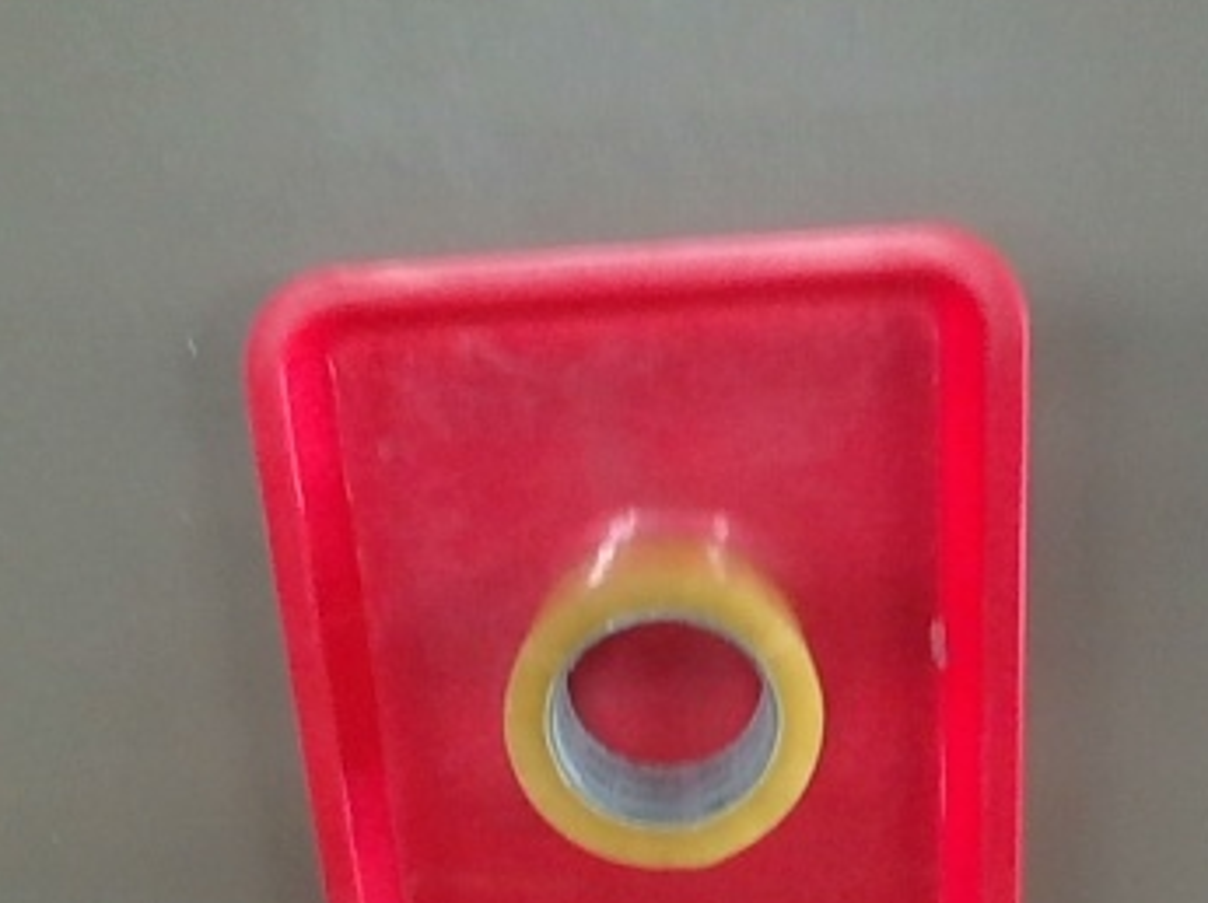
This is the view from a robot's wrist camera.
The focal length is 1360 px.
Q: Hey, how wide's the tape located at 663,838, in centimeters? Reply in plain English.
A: Edge to edge, the tape located at 663,838 spans 11.5 centimeters.
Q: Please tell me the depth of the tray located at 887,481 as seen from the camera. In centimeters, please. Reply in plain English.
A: From where the picture was taken, the tray located at 887,481 is about 49.9 centimeters away.
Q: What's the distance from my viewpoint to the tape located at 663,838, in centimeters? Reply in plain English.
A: From the lens, the tape located at 663,838 is about 49.1 centimeters away.
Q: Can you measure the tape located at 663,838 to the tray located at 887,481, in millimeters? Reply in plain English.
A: Measured in 3D, the distance from the tape located at 663,838 to the tray located at 887,481 is 154 millimeters.
